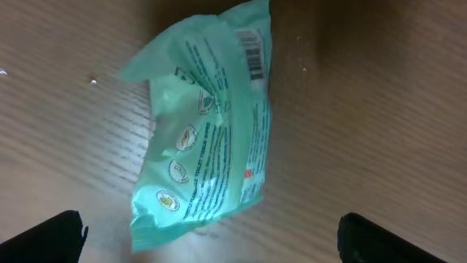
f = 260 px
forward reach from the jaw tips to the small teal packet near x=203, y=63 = 4 cm.
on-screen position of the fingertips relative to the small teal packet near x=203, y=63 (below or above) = Below.
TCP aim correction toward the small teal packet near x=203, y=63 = Left 0 cm; up 5 cm.
